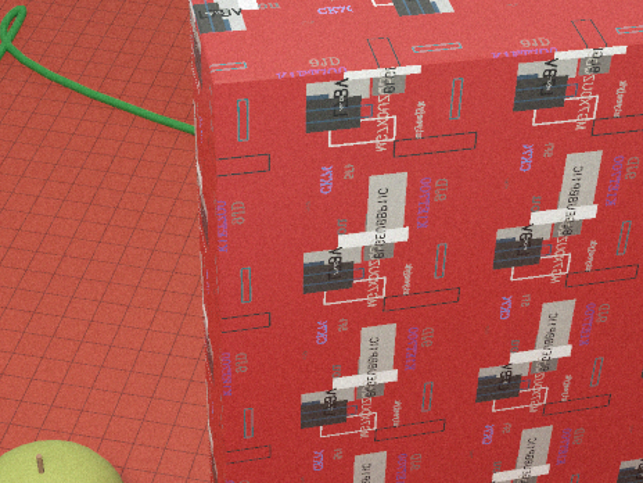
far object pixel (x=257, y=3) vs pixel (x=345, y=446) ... pixel (x=345, y=446)
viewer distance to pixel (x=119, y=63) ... 39.2 inches
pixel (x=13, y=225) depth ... 34.0 inches
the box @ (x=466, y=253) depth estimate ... 21.7 inches
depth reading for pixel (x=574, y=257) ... 22.2 inches
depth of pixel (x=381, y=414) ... 23.6 inches
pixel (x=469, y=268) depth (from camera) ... 21.9 inches
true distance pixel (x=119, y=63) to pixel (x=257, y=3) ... 19.5 inches
